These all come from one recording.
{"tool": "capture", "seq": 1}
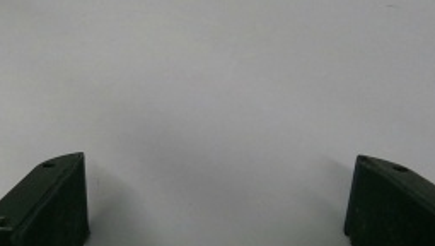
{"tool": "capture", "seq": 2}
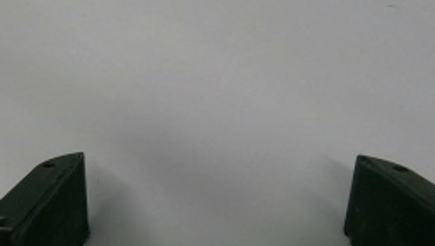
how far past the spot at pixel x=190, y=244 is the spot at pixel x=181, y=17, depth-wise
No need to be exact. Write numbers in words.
Five centimetres.
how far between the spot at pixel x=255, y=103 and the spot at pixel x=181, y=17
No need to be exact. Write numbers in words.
Five centimetres.
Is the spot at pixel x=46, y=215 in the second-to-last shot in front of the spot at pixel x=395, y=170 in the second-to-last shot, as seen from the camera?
Yep.
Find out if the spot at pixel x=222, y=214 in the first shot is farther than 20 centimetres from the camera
Nope.
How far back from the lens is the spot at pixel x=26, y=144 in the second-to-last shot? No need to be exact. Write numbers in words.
Ten centimetres.
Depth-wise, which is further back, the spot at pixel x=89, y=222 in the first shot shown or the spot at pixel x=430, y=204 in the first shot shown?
The spot at pixel x=89, y=222 in the first shot shown.
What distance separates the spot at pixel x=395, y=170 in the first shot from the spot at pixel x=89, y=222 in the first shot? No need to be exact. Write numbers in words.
Eight centimetres.
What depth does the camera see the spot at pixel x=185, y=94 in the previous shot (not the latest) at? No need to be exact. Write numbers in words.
Eleven centimetres.
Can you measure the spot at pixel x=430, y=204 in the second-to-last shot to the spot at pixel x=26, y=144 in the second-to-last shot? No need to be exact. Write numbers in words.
Ten centimetres.
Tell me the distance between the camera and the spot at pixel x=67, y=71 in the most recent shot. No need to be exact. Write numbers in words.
Thirteen centimetres.
